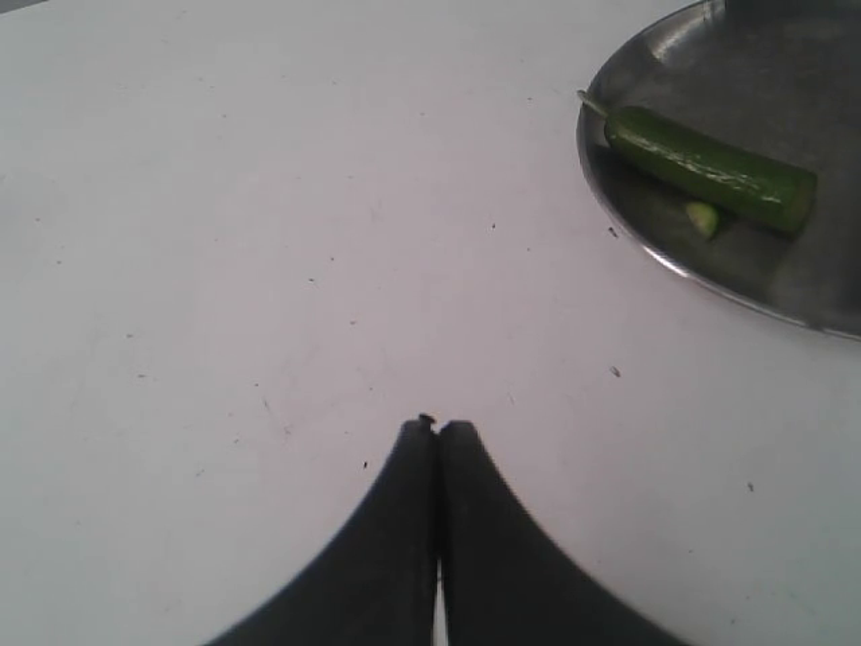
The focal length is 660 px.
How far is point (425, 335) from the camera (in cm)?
27.2
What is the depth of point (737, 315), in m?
0.25
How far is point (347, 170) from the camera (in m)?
0.36
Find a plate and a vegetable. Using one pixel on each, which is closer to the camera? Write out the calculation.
Plate: pixel (794, 93), depth ≈ 33.8 cm
Vegetable: pixel (706, 167), depth ≈ 27.8 cm
Comparison: 27.8 < 33.8
Closer: vegetable
